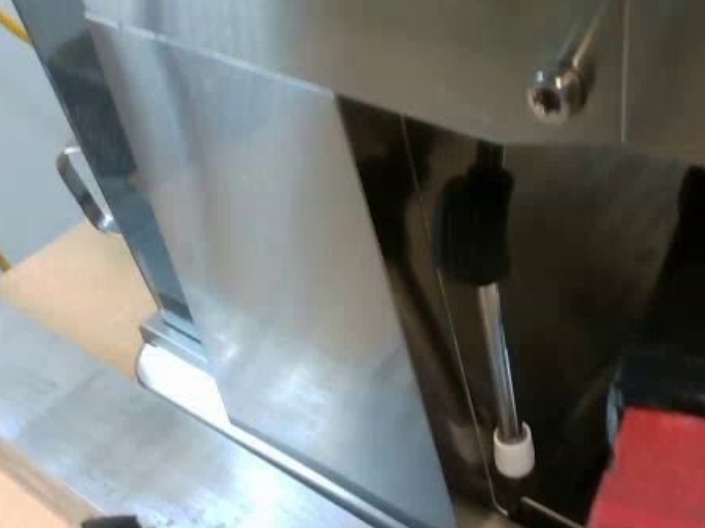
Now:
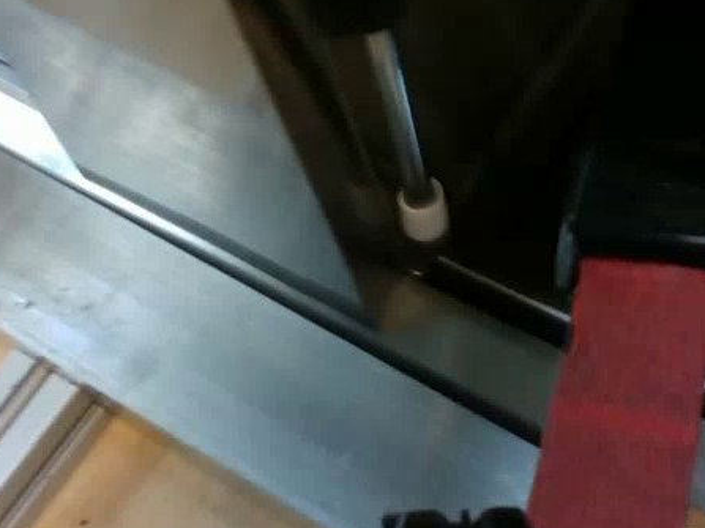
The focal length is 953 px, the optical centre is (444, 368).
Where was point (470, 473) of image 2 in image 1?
out of view
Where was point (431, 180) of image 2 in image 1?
[522, 424]
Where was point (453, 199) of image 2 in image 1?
[539, 451]
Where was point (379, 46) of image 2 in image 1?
[488, 298]
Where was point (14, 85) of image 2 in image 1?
[188, 350]
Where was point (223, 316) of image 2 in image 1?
out of view
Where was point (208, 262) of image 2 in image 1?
[326, 496]
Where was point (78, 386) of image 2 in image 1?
out of view
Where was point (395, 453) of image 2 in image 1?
out of view
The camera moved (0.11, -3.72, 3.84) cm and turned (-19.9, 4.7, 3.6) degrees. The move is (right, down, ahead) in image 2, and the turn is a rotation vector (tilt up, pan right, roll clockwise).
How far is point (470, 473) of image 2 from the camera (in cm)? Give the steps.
In image 1: out of view, so can't triangulate
Estimated depth ≈ 26.8 cm
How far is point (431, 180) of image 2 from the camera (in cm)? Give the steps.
In image 1: (522, 424)
Lens distortion: small
With the camera's turn undone = (522, 424) rotated by (19.9, -4.7, -3.6) degrees = (437, 83)
Shift in y = 83 − 180 = -97 px
Pixels from centre = 83 − 368 = -285 px
Depth = (focal length × move down − pixels from centre × move ahead) ÷ shift = (953 × (-3.72) − (-285) × 3.84) ÷ (-97) = (-3545.16 − (-1094.4)) ÷ (-97) = -2450.76 ÷ (-97) = 25.3 cm
